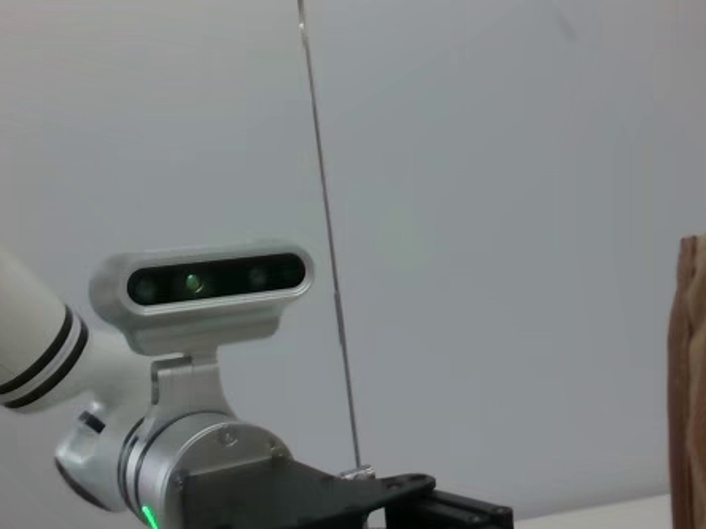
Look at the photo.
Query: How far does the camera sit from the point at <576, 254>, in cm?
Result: Around 85.9 centimetres.
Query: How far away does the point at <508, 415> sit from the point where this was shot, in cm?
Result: I'd estimate 84.8 centimetres.
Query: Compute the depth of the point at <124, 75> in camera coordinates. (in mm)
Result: Approximately 800 millimetres.
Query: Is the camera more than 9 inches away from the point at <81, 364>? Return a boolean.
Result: true
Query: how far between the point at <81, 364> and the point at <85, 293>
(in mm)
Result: 325 millimetres or so.
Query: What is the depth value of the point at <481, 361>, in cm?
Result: It's 84.4 centimetres away.
